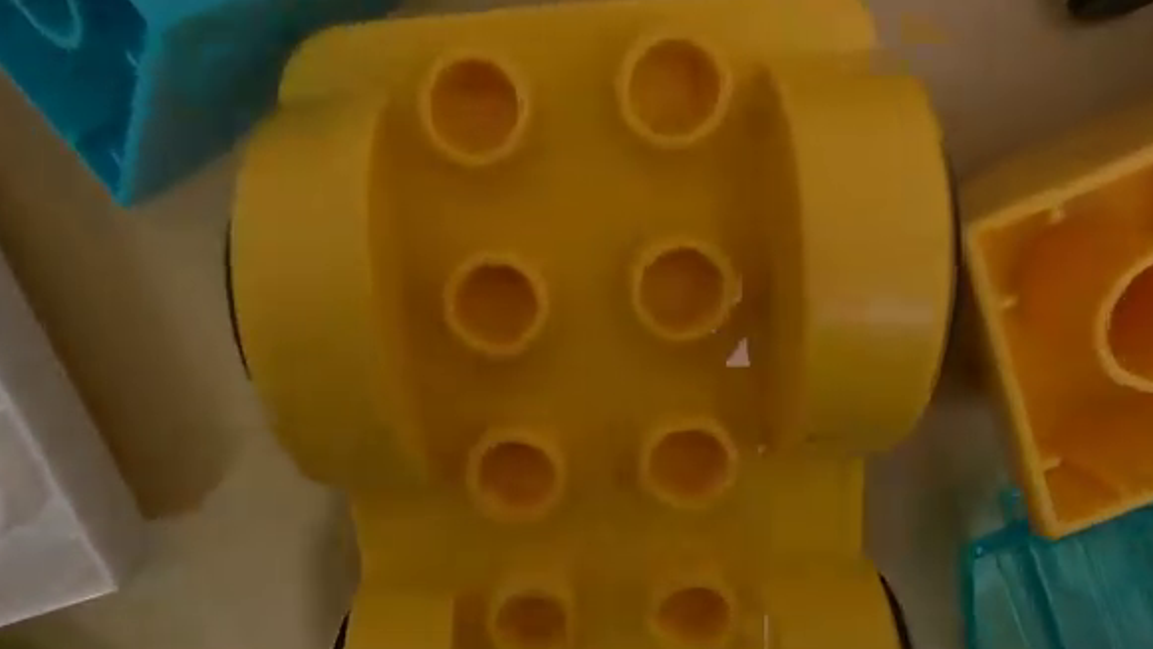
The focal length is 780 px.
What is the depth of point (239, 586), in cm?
10.7
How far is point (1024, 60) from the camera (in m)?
0.083
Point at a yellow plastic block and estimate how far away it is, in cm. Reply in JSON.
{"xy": [518, 225], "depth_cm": 6.8}
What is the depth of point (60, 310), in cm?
9.5
